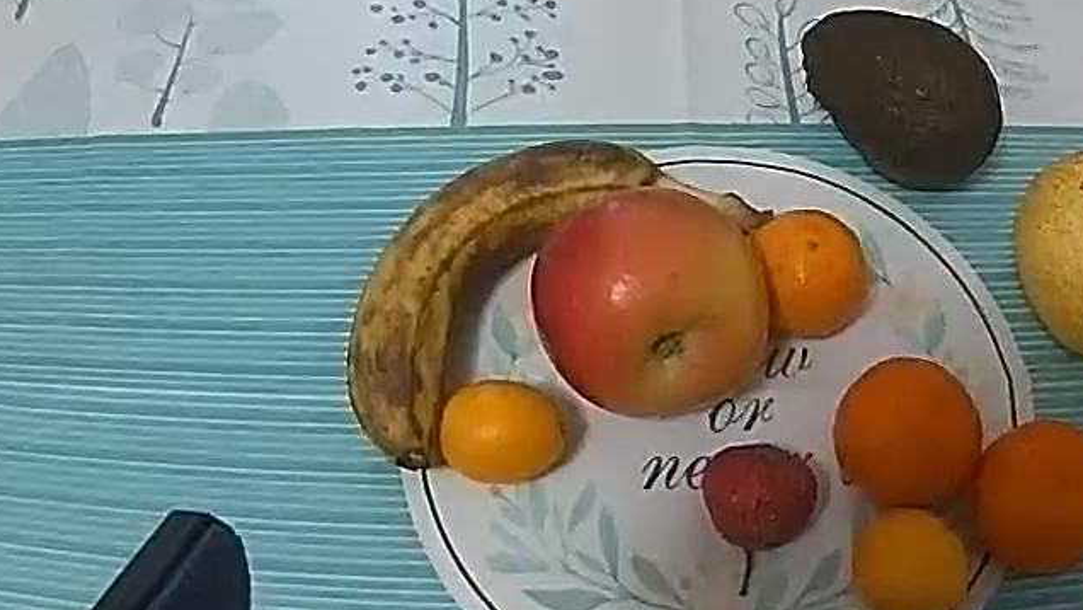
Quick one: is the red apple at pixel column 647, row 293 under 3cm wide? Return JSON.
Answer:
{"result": false}
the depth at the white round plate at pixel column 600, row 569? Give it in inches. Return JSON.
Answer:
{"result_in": 11.8}
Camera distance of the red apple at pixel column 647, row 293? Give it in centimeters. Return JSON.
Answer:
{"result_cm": 29.2}
